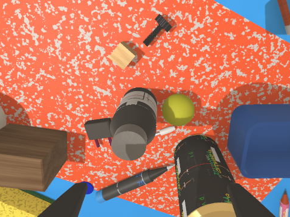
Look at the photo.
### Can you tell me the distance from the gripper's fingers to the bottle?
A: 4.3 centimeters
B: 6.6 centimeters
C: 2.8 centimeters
B

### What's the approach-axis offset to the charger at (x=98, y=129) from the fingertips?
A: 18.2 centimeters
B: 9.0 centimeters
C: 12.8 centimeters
C

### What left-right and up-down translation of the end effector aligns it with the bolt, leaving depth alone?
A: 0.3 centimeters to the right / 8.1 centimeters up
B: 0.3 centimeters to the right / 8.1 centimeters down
A

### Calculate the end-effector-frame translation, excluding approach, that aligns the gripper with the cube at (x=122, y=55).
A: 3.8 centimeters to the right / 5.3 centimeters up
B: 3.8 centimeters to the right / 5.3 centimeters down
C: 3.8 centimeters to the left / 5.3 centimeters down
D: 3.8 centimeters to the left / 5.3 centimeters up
D

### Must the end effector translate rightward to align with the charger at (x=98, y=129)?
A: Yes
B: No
B

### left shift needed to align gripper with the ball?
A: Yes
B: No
B

